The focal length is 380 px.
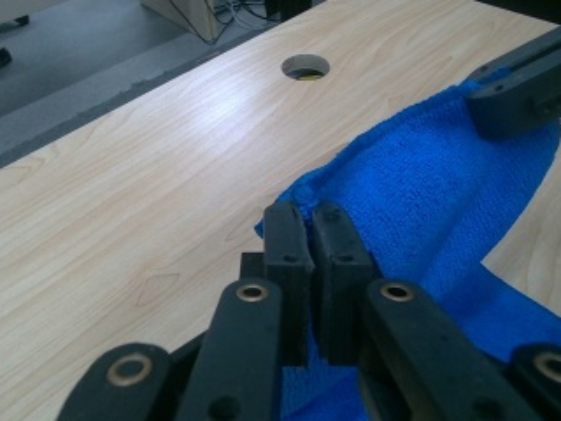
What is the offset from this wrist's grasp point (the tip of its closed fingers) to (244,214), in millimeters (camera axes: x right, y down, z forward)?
(-30, -4, 157)

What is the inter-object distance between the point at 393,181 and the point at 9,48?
1.97 m

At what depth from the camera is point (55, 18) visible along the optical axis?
1.71 meters

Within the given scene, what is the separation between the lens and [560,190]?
28.2 centimetres

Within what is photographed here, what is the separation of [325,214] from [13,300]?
0.23 m

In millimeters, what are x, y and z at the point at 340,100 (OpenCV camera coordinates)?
(55, -101, 352)

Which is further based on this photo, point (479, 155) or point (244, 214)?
point (244, 214)

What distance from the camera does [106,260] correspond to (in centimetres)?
24.8

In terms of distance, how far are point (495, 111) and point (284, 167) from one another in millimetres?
173

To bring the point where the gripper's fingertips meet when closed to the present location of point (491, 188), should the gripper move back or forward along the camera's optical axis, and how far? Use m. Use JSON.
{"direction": "forward", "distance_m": 0.038}

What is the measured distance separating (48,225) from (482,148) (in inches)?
10.79

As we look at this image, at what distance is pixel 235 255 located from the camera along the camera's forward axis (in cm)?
25.0

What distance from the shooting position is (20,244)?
0.840 ft

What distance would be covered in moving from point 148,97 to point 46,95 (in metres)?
1.26

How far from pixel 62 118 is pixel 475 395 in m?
1.48

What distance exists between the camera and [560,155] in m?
0.30

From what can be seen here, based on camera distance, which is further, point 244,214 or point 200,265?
point 244,214

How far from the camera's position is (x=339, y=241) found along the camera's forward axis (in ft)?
0.28

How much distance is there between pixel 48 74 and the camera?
56.17 inches

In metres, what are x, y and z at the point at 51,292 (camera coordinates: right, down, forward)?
(-0.145, 0.052, 0.233)

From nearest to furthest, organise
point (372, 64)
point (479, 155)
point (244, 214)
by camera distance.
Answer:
point (479, 155)
point (244, 214)
point (372, 64)

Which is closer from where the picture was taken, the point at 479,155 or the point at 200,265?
the point at 479,155

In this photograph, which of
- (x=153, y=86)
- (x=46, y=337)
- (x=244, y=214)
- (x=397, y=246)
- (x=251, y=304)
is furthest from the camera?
(x=153, y=86)

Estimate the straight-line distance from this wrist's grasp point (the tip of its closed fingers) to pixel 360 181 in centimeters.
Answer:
2.8

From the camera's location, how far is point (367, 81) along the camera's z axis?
0.37 metres

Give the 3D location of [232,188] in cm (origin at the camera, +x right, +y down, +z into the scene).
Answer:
(-3.7, -1.6, 28.6)

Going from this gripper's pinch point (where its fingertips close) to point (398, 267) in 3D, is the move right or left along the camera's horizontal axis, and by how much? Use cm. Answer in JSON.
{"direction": "right", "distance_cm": 3.4}
